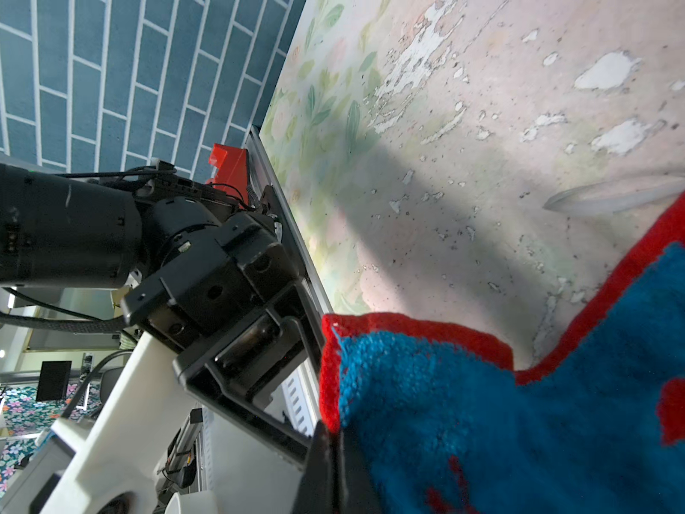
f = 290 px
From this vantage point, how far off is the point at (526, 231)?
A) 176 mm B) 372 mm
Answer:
A) 176 mm
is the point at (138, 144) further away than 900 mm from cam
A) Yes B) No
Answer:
B) No
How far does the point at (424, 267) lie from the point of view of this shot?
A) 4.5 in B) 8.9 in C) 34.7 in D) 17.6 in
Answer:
B) 8.9 in
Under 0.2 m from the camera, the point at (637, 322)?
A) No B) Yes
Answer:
B) Yes
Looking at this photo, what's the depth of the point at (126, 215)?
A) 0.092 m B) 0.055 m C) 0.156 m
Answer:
C) 0.156 m
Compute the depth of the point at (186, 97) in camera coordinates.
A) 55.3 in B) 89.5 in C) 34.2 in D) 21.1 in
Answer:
D) 21.1 in
